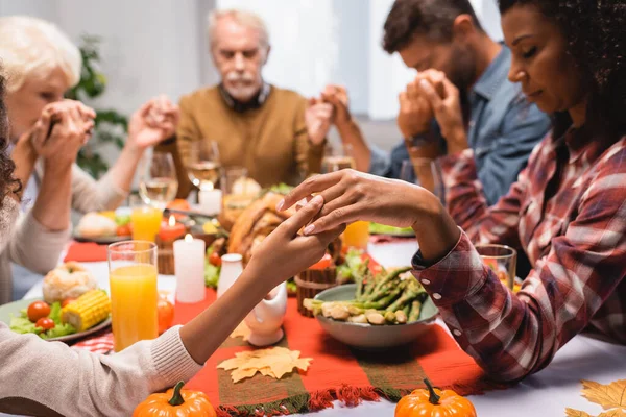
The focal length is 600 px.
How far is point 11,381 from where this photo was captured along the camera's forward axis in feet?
2.87

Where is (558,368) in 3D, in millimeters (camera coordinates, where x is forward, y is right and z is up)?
(1107, 453, -295)

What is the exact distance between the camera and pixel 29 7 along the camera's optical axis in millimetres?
4141

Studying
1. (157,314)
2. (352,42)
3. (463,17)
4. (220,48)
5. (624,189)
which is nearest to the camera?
(624,189)

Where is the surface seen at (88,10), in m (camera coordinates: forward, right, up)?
(4.57, -1.71, 1.50)

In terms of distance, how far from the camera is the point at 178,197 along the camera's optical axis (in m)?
3.03

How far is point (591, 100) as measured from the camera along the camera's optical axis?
1227 mm

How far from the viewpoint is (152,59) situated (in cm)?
460

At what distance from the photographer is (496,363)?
3.33 ft

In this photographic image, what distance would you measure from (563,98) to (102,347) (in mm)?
1093

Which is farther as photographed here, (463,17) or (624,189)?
(463,17)

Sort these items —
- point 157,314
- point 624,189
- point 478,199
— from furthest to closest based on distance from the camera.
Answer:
point 478,199 → point 157,314 → point 624,189

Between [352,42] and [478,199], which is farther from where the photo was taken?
[352,42]

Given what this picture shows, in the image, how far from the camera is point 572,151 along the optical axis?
4.51 feet

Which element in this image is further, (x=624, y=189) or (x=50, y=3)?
(x=50, y=3)

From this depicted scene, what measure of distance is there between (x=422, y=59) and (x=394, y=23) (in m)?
0.19

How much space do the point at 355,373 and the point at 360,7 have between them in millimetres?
3690

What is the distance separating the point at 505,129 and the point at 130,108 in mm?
3215

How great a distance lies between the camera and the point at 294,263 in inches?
36.8

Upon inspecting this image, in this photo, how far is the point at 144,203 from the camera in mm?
2008

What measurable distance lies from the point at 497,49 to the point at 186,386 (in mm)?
2081

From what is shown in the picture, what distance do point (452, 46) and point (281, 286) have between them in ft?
5.34

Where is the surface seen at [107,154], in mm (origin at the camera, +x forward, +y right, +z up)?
(4711, -1609, 422)
